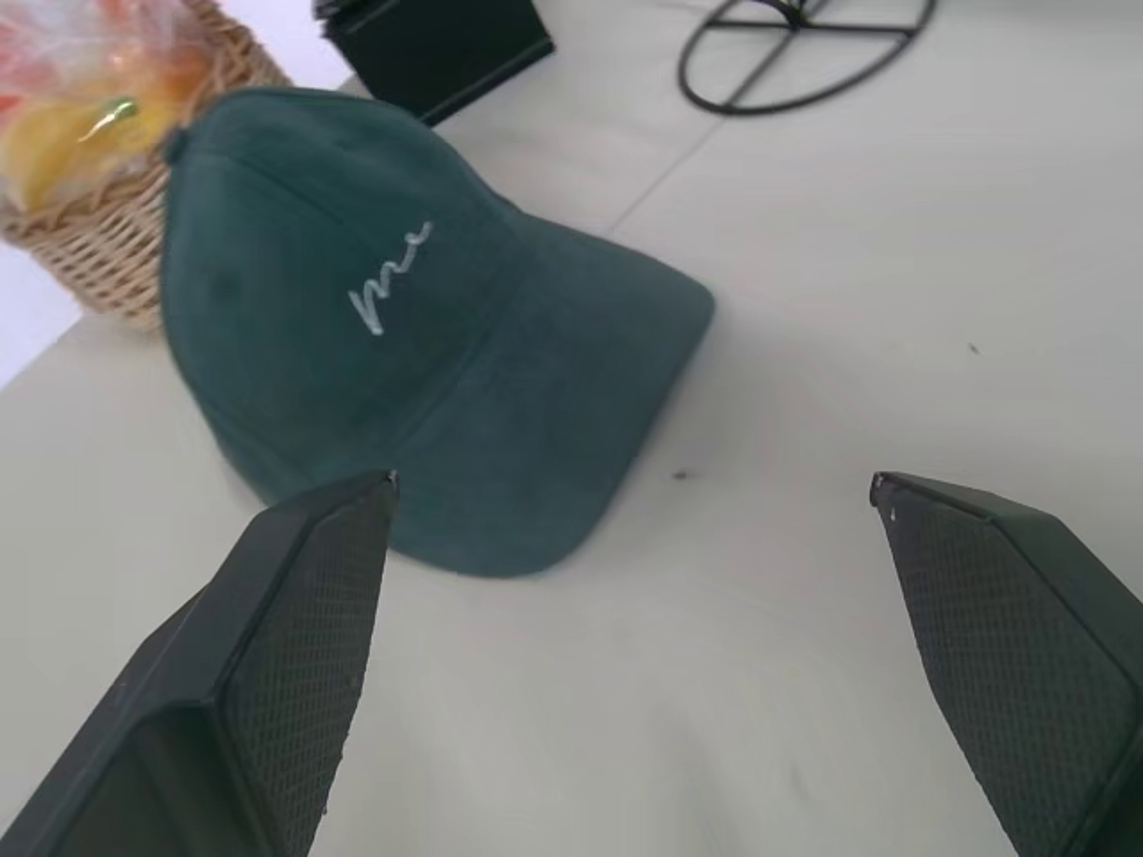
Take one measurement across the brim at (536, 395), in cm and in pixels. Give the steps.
Actual size ≈ 14.8 cm
Opposite edges: (442, 566), (619, 248)
Size in the image = √((619 - 442)² + (566 - 248)²) = 364 px
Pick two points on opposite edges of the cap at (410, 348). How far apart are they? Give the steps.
Actual size ≈ 19.2 cm
Opposite edges: (168, 213), (626, 470)
Size in the image = √((626 - 168)² + (470 - 213)²) = 525 px
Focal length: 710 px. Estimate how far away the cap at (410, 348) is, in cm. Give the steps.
Depth = focal length · actual size / size in the image = 710 · 19.2 / 525 = 26.0 cm
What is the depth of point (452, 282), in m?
0.254
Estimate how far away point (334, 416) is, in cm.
25.5
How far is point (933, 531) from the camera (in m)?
0.088
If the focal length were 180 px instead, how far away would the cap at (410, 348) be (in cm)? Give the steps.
Depth = focal length · actual size / size in the image = 180 · 19.2 / 525 = 6.6 cm
